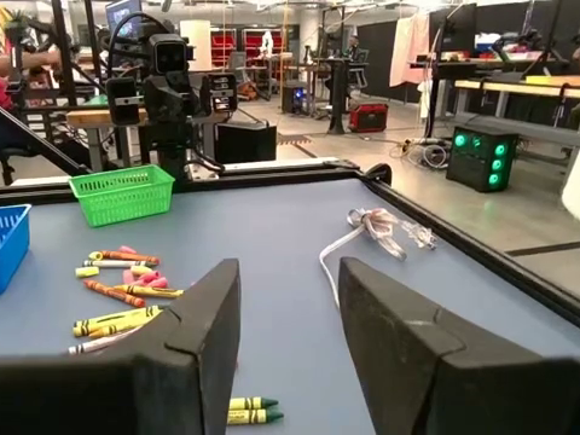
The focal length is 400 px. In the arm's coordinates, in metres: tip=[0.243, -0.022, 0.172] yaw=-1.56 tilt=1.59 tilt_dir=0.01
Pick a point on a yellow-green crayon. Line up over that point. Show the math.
Yellow-green crayon: pixel (250, 416)
Where the gripper would land: below the image
Error right in the image: about -0.014 m
Error up in the image: about 0.117 m
Image right, in the arm's axes = (cos(yaw), sin(yaw)) = (cos(-1.56), sin(-1.56)) = (0.011, -1.000)
Image up, in the arm's axes = (-sin(yaw), cos(yaw)) = (1.000, 0.011)
Move = error right * image right + error up * image up = -0.014 * (0.011, -1.000) + 0.117 * (1.000, 0.011) = (0.117, 0.015) m
Goal = tip + move = (0.243, -0.022) + (0.117, 0.015) = (0.360, -0.007) m
Length of the move = sqrt(0.117^2 + 0.015^2) = 0.118 m
Already lined up (within 0.02 m)? 0.118 >= 0.02, so no
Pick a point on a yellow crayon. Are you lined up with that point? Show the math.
Yellow crayon: pixel (135, 290)
Where the gripper would land: below the image
Error right in the image: about -0.139 m
Error up in the image: about 0.277 m
Image right, in the arm's axes = (cos(yaw), sin(yaw)) = (cos(-1.56), sin(-1.56)) = (0.011, -1.000)
Image up, in the arm's axes = (-sin(yaw), cos(yaw)) = (1.000, 0.011)
Move = error right * image right + error up * image up = -0.139 * (0.011, -1.000) + 0.277 * (1.000, 0.011) = (0.275, 0.142) m
Goal = tip + move = (0.243, -0.022) + (0.275, 0.142) = (0.518, 0.120) m
Length of the move = sqrt(0.275^2 + 0.142^2) = 0.309 m
Lined up (within 0.02 m)? 0.309 >= 0.02, so no
